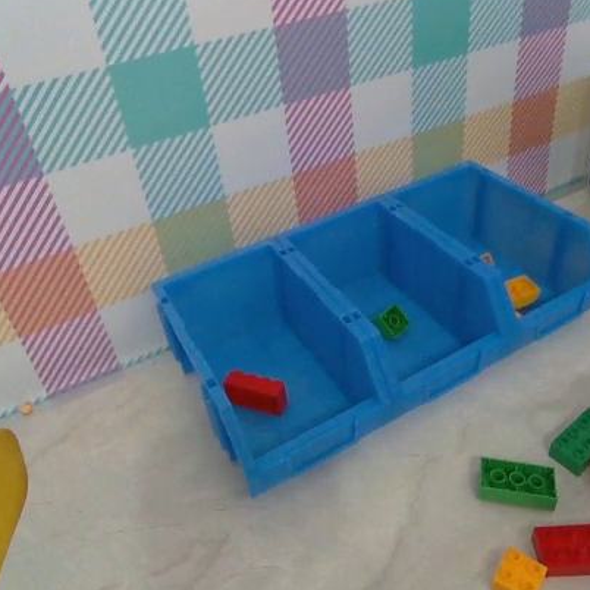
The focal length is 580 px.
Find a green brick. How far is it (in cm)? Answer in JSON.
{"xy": [508, 482], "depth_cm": 50.4}
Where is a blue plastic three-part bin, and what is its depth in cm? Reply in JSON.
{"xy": [286, 307], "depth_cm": 69.4}
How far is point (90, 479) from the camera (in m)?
0.569
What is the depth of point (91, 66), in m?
0.537
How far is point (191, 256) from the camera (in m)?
0.686
